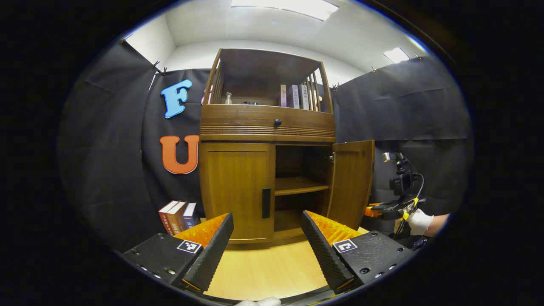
What is the depth value of the surface at column 245, row 115? Answer in mm. A rough figure will do. 456 mm.
Distance from the surface at column 213, row 195 to the shoe cabinet near column 267, row 140? Answer in mm. A rough figure will do. 298 mm.
What's the depth to the surface at column 213, row 195? Answer in mm. A rough figure will do. 439 mm.
What depth does the camera see the shelf near column 301, row 186 at? Answer in mm. A rough figure will do. 587 mm.
What's farther from the viewpoint: the surface at column 242, row 101 or the shoe cabinet near column 267, row 140? The surface at column 242, row 101.
I need the actual distance from the shelf near column 301, row 186 to the surface at column 249, row 57, not the on-screen one. Answer in mm. A rough figure will do. 784 mm.
Less than 200 mm between the lens and the surface at column 246, row 149? Reply YES or NO. NO.
Give me the direct distance from the surface at column 256, row 188 to the surface at column 305, row 58. Answer in mm. A rough figure will do. 756 mm.
